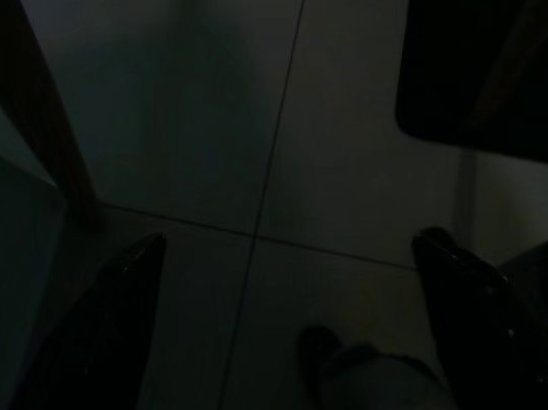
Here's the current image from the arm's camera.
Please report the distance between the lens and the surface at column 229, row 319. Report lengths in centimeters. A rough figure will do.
It's about 69 cm away.
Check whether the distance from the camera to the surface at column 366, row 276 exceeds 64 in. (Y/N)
N
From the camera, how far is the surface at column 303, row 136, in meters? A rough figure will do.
Roughly 0.76 m.
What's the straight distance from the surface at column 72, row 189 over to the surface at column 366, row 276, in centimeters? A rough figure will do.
Close to 49 cm.
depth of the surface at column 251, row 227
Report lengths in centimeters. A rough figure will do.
It's 72 cm away.
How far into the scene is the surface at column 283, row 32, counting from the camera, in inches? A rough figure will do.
It's about 32 in away.
